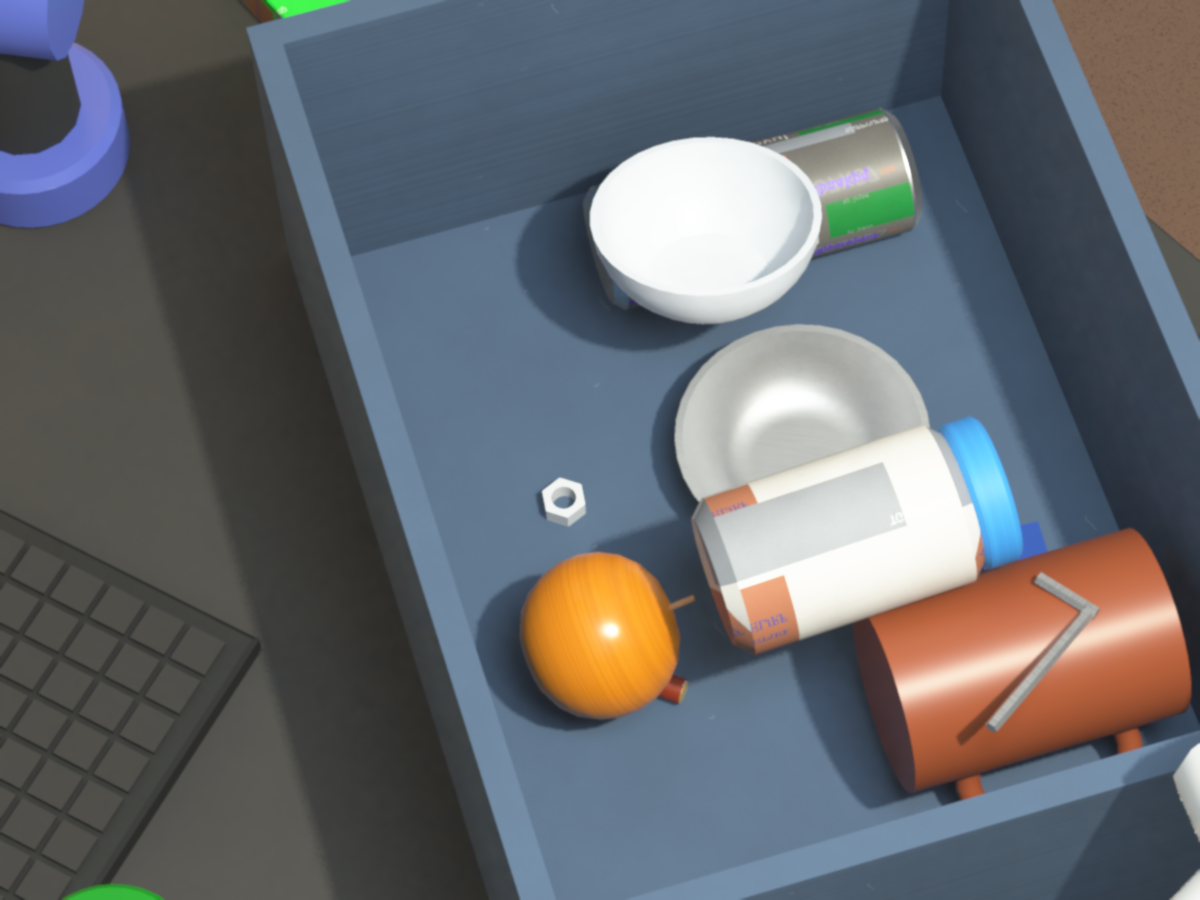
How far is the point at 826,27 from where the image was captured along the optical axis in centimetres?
163.5

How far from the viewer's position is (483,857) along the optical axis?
150.5 centimetres

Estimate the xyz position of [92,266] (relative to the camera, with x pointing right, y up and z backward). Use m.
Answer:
(-0.215, 0.078, -1.683)

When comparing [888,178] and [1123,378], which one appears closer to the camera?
[1123,378]

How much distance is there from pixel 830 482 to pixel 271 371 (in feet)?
0.966

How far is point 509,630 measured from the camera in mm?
1595

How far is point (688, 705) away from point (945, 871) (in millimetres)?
206

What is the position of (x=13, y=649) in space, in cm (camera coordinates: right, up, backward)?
(-23.4, -8.0, -158.5)

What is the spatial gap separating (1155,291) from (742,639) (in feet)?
0.656

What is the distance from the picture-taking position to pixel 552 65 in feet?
5.244

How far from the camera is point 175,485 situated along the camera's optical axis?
163.3cm

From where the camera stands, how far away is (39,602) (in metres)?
1.593

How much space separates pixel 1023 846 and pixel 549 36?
0.393 meters

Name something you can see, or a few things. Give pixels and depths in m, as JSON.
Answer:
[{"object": "jar", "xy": [856, 533], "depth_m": 1.461}, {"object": "mug", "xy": [999, 639], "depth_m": 1.485}]

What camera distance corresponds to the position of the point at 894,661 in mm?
1481

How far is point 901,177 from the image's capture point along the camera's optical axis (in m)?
1.634
